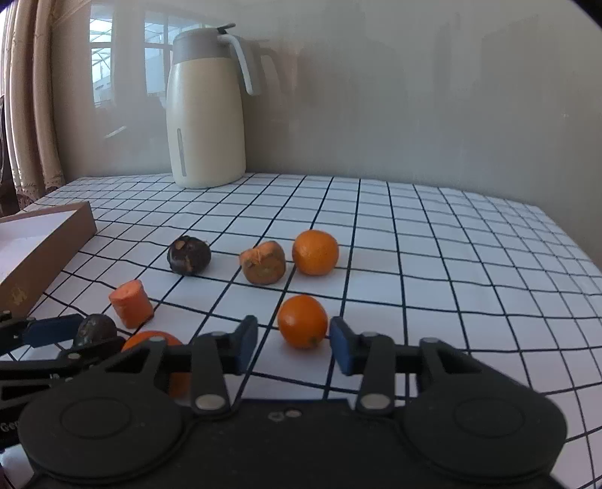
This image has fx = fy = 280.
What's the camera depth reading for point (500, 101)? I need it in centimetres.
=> 33.3 centimetres.
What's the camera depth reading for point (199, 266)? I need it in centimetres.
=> 23.2 centimetres.
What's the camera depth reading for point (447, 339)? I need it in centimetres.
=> 16.9 centimetres.
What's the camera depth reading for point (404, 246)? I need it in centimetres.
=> 27.5 centimetres.
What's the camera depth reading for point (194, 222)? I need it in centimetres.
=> 32.9 centimetres.
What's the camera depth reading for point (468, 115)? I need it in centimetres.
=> 36.7 centimetres.
